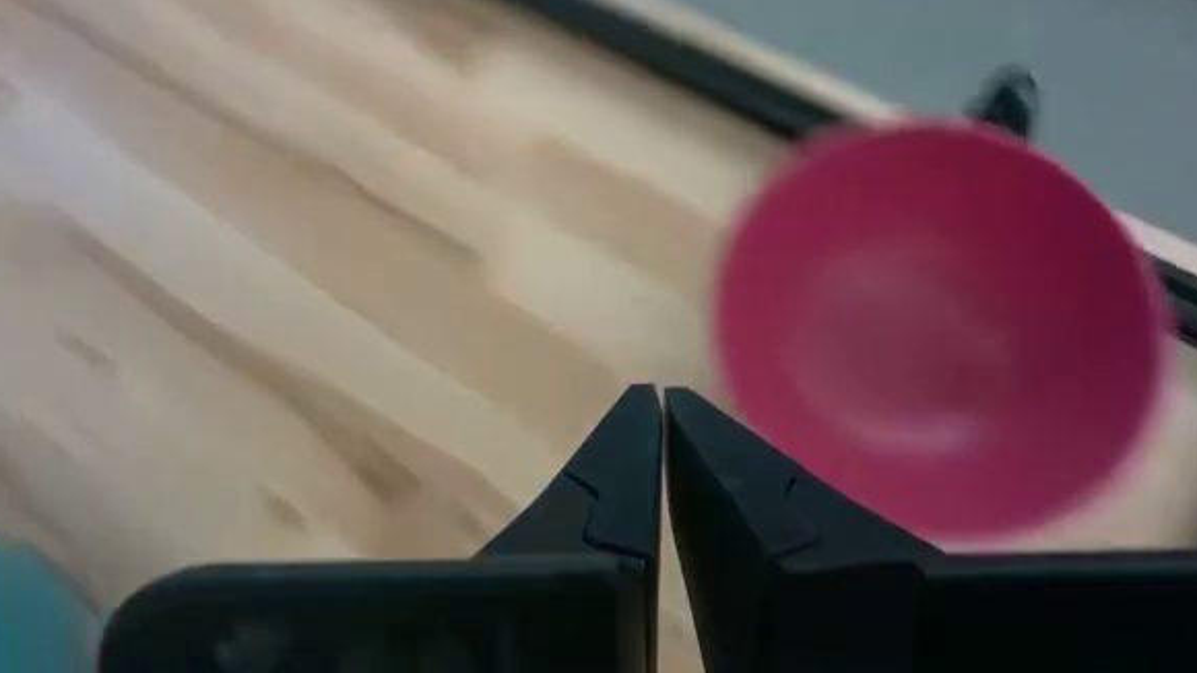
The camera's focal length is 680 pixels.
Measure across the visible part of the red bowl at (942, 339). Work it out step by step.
Real span ≈ 14.7 cm
Edges: (753, 205), (1133, 442)
Apparent span = sqrt((1133 - 753)^2 + (442 - 205)^2) = 448 px
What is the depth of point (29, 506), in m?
0.33
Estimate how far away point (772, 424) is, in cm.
25.4
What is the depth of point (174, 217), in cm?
36.4
